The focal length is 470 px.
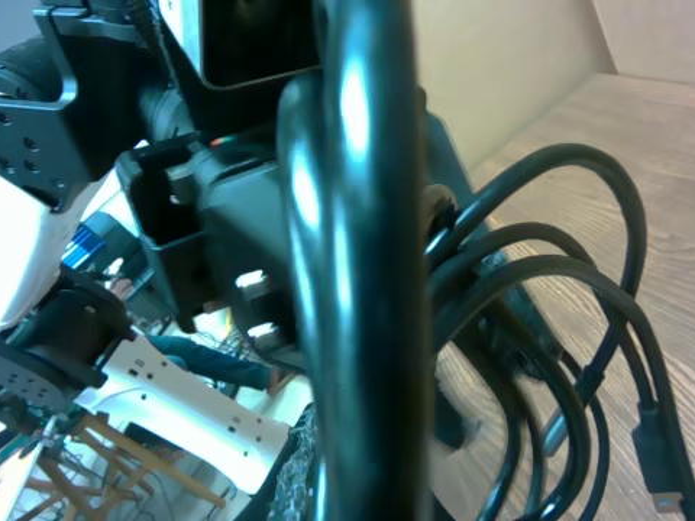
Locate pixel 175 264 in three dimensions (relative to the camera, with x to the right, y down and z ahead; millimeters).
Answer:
(-49, 1, 136)

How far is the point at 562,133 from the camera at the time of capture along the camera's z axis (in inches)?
34.65

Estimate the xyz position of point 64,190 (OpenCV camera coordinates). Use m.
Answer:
(-0.132, -0.033, 0.222)

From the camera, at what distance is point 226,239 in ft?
0.393

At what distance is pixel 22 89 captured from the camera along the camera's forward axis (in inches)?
7.68

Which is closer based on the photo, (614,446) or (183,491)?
(614,446)

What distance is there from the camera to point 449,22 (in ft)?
2.867

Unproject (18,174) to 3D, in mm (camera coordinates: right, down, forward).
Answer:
(-156, -41, 225)

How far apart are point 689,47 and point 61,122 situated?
2.876 feet

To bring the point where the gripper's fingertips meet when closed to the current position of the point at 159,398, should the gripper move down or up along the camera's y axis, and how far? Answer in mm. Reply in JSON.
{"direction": "down", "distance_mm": 88}

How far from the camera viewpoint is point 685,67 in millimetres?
741

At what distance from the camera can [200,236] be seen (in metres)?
0.136

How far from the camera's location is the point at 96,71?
0.193 meters

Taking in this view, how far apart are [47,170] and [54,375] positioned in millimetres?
228

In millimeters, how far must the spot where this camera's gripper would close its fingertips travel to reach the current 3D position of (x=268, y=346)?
52

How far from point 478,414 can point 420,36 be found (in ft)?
2.244

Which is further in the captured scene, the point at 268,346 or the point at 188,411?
the point at 188,411

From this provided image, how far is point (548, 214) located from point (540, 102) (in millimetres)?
355

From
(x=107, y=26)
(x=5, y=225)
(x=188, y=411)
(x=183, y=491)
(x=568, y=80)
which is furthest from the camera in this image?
(x=183, y=491)

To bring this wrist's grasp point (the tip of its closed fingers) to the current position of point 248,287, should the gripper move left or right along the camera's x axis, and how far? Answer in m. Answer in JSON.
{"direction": "left", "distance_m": 0.029}

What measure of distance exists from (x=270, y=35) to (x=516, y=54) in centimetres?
95.7

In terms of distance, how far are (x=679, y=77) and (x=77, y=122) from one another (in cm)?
91.7

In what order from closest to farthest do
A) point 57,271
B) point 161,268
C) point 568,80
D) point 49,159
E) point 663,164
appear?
1. point 161,268
2. point 49,159
3. point 57,271
4. point 663,164
5. point 568,80

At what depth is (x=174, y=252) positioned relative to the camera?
0.439 ft

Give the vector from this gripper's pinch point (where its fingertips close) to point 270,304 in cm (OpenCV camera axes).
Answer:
(-2.4, -2.2, 3.7)

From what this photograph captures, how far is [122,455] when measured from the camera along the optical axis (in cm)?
211.9

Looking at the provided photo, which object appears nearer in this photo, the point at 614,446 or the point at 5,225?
the point at 5,225
